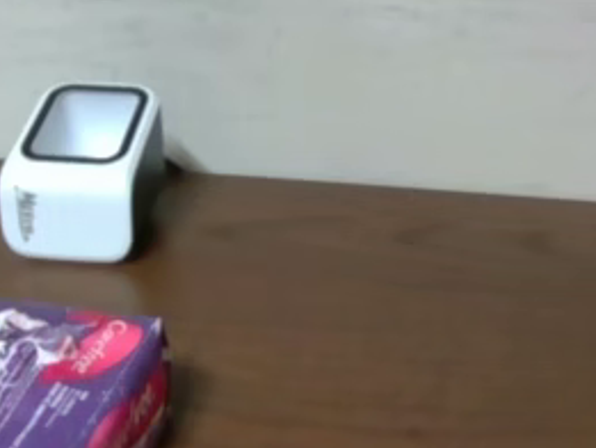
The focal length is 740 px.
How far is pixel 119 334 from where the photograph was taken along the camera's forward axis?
1.054ft

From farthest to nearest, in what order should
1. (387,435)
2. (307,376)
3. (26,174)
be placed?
1. (26,174)
2. (307,376)
3. (387,435)

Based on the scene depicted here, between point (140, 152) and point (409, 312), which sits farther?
point (140, 152)

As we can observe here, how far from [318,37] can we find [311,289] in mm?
209

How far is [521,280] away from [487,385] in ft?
0.383

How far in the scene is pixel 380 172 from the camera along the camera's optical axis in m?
0.608

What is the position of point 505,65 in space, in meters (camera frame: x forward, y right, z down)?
(0.556, 0.156, -0.118)

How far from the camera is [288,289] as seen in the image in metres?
0.465

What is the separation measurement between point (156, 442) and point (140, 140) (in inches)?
8.99

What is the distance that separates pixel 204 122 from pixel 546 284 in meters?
0.302

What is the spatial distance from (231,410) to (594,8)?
1.258 feet

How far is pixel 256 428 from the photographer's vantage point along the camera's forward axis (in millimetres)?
349

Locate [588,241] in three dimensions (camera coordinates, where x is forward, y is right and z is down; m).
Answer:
(0.525, 0.210, 0.012)

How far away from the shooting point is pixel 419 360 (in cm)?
39.7

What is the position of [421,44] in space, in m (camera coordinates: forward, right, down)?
(0.560, 0.093, -0.132)

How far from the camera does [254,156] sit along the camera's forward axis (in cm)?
62.1

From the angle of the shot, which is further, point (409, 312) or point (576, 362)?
point (409, 312)

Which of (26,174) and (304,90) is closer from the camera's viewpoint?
(26,174)

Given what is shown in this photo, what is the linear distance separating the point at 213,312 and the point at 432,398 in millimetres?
143

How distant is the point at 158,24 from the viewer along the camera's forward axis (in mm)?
587

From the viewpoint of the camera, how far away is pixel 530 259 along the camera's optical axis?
50.0 centimetres

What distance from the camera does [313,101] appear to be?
0.592m

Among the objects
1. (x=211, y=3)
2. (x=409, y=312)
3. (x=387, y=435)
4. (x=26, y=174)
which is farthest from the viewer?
(x=211, y=3)
